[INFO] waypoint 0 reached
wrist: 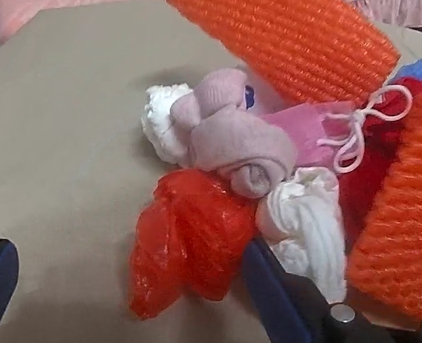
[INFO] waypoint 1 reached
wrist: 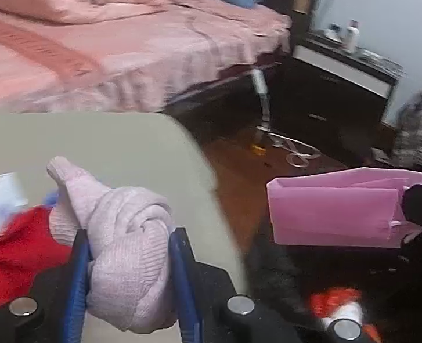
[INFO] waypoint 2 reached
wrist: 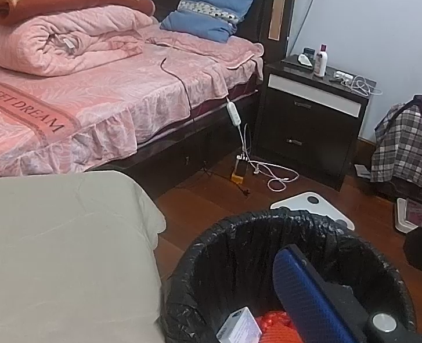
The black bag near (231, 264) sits 50.9 centimeters from the camera.
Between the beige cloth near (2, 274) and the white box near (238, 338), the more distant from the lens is the white box.
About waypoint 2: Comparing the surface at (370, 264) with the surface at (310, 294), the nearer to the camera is the surface at (310, 294).
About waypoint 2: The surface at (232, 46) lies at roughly 170.8 centimeters from the camera.
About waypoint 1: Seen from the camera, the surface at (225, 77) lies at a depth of 132.2 centimeters.
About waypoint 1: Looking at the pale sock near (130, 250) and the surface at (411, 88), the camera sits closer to the pale sock near (130, 250).
